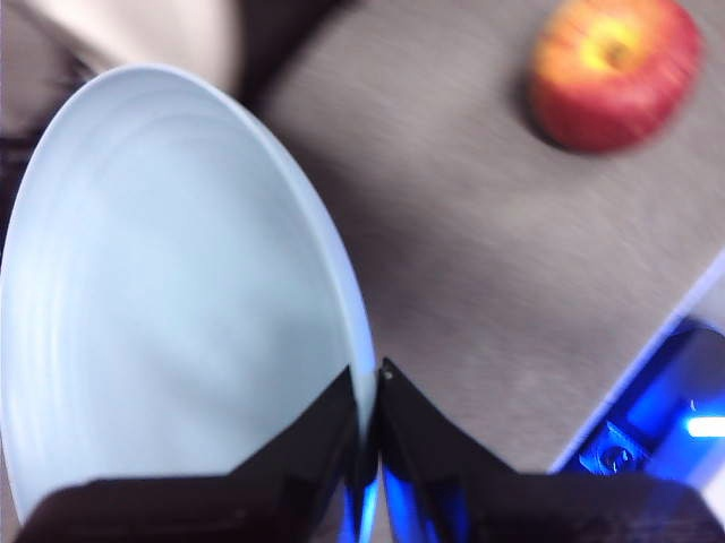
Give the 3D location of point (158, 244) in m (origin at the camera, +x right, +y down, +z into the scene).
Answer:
(-0.083, -0.011, 0.201)

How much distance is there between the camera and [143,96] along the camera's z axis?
0.596 feet

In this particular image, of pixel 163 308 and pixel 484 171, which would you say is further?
pixel 484 171

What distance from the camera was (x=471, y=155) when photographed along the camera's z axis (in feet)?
0.973

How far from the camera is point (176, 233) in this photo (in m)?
0.194

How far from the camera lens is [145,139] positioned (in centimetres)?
19.1

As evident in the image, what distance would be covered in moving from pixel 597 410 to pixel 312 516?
21.7cm

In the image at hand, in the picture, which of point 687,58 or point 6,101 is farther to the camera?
point 6,101

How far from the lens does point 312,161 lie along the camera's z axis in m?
0.318

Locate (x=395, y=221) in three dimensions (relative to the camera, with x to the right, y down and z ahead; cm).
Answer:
(1.4, -3.0, 29.6)

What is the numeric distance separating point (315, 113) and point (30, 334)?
0.200 meters

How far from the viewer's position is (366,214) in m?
0.302

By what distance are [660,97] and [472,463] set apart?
8.53 inches

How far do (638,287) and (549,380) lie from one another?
0.213 feet

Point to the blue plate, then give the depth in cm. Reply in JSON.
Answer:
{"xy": [170, 294], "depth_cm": 20.1}

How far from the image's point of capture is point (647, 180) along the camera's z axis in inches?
10.75

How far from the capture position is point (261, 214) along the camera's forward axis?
6.55 inches

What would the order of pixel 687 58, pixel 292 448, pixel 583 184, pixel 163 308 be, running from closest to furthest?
pixel 292 448 → pixel 163 308 → pixel 687 58 → pixel 583 184
